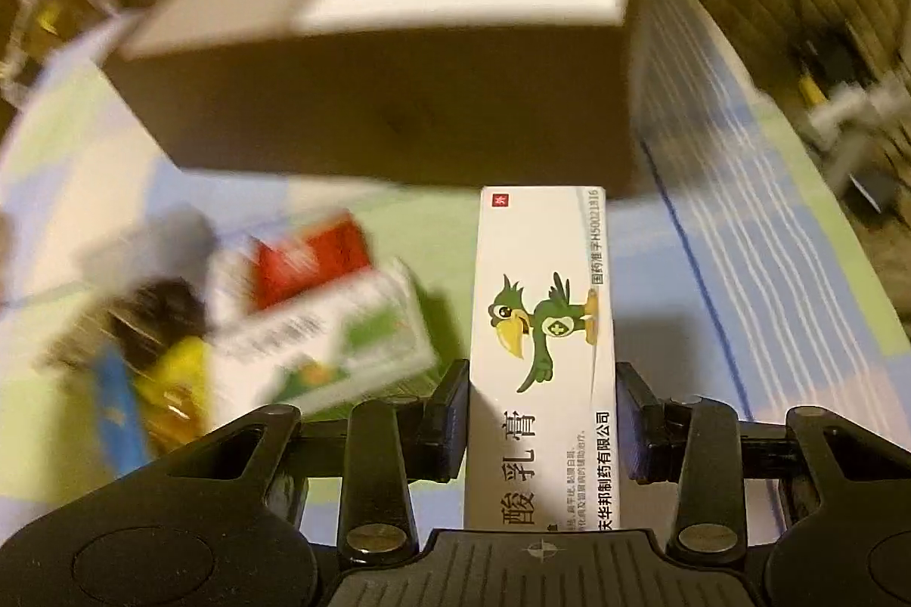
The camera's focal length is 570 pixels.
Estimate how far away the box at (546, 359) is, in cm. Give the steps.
Real size ≈ 3.4 cm
Opposite edges: (470, 359), (614, 359)
Size in the image = 614 − 470 = 144 px
Distance = focal length × real size / size in the image = 570 × 3.4 / 144 = 13.5 cm
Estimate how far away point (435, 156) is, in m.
0.299
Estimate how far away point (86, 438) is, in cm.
25.1
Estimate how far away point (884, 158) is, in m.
0.646
